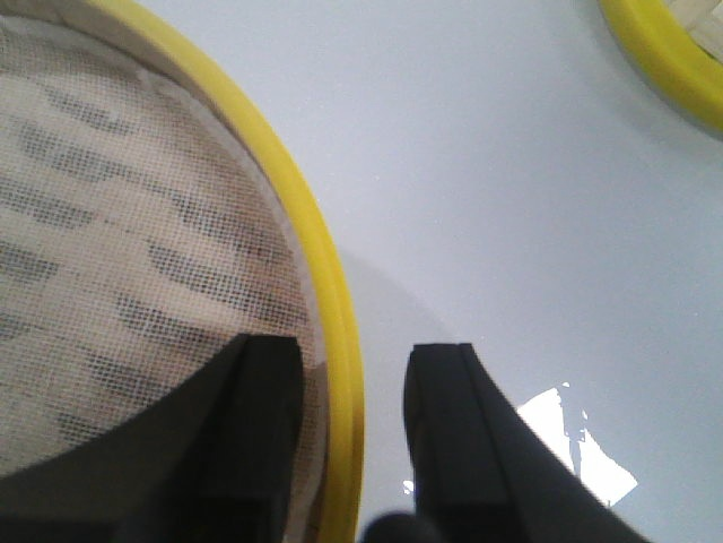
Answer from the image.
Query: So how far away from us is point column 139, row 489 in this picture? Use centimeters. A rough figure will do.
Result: 6
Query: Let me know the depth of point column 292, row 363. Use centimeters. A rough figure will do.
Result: 10
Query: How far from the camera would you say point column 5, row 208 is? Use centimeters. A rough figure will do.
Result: 16
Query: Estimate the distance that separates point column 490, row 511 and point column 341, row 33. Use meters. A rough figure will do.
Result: 0.24
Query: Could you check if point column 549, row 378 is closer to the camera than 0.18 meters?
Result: no
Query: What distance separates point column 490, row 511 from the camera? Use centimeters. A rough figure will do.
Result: 7
